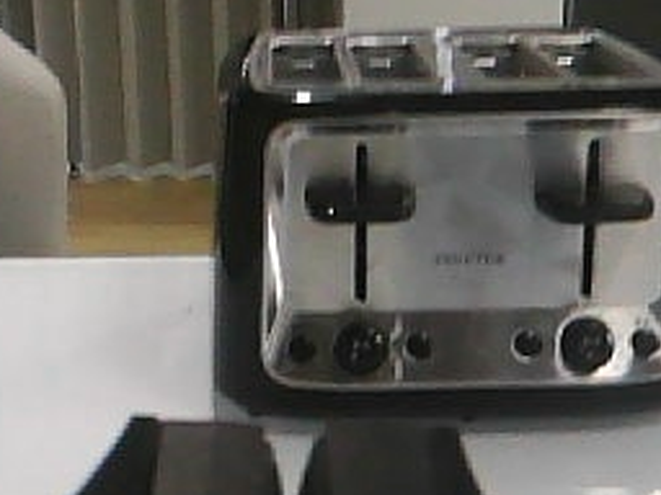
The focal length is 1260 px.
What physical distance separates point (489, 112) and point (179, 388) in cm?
23.7

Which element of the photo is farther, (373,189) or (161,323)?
(161,323)

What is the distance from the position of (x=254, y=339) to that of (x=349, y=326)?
0.049 meters

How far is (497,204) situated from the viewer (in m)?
0.630

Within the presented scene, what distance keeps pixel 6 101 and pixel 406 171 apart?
1056 millimetres

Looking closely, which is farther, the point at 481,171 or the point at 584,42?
the point at 584,42

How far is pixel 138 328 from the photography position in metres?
0.797

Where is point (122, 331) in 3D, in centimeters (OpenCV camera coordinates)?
(-13.1, 5.3, 79.7)

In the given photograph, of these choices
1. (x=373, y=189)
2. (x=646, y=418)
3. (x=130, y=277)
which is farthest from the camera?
(x=130, y=277)

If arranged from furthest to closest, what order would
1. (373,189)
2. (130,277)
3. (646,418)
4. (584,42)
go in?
(130,277)
(584,42)
(646,418)
(373,189)

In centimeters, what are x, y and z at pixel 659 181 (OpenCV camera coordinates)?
(16.2, -3.3, 63.0)

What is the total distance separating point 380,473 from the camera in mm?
107

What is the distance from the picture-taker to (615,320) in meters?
0.648

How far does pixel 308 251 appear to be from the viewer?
0.631 metres

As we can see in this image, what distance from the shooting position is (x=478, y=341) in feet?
2.119

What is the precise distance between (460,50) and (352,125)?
16.7 centimetres

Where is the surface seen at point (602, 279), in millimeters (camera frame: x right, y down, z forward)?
(137, 16, 644)

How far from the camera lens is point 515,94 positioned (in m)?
0.620

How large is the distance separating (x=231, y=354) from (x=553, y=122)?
200 millimetres

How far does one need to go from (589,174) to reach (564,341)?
87mm

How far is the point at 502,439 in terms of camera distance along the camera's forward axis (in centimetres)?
65.3

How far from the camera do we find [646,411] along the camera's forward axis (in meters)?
0.682

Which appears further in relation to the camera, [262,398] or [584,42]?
[584,42]
